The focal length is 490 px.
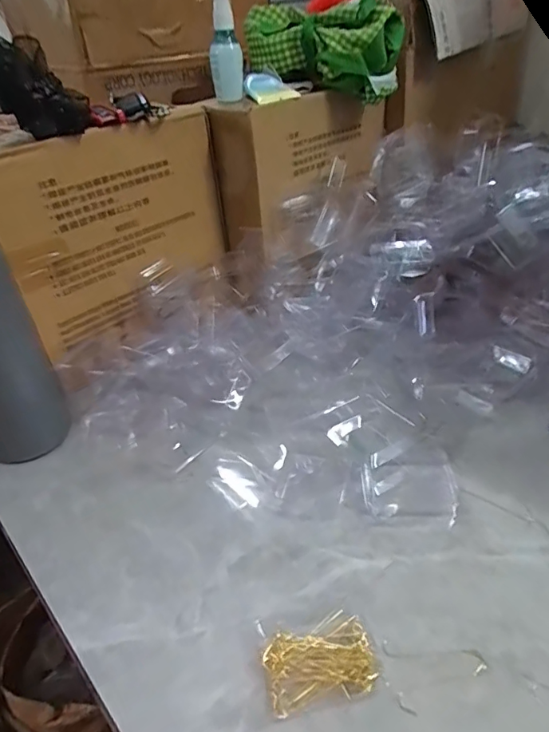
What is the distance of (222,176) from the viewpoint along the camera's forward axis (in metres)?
0.64

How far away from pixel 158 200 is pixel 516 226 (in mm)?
455

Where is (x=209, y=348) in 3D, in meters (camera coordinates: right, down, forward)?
(-0.080, -0.022, 0.601)

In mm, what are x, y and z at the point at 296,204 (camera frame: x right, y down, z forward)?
(31, -225, 672)

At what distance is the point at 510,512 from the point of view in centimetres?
41.1

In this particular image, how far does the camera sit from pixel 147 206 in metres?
0.59

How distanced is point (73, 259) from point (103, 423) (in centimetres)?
18.8

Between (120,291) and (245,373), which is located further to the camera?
(120,291)

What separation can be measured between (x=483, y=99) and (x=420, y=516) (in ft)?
2.44

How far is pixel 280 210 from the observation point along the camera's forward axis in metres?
0.66

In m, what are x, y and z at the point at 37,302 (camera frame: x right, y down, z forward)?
(-0.260, -0.069, 0.533)

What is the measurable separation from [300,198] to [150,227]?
21.2 cm

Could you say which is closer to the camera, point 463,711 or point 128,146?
point 463,711

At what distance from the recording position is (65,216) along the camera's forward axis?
1.712ft

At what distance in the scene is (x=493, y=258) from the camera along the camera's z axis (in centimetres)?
60.9

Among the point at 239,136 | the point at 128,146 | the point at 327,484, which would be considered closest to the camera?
the point at 327,484

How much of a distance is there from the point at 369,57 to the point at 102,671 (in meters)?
0.69

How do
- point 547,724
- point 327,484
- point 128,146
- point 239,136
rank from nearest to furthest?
point 547,724
point 327,484
point 128,146
point 239,136

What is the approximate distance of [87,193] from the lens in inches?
20.87

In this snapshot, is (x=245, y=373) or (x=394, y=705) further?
(x=245, y=373)

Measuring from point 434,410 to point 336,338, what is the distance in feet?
0.45

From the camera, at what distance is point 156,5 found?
0.68 metres

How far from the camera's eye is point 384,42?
58.8cm
